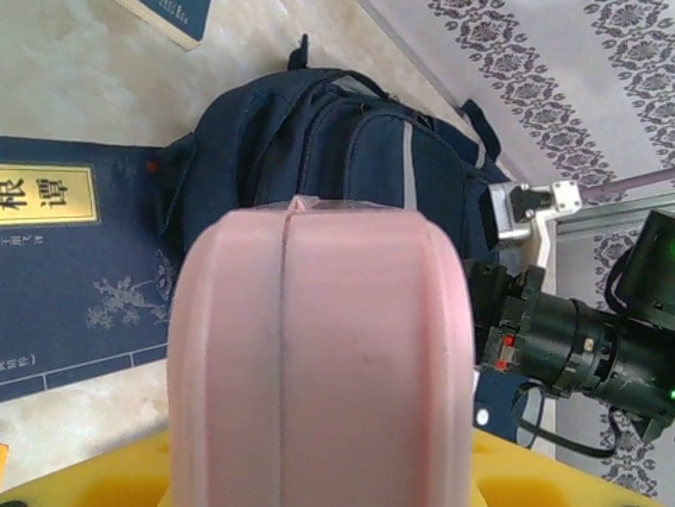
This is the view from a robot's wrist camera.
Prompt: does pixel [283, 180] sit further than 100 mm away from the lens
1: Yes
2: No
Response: 1

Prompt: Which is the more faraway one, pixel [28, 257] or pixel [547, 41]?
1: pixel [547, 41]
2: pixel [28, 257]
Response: 1

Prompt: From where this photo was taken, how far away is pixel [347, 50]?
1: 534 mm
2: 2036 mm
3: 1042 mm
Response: 1

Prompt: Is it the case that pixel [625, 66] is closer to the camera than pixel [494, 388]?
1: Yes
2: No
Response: 2

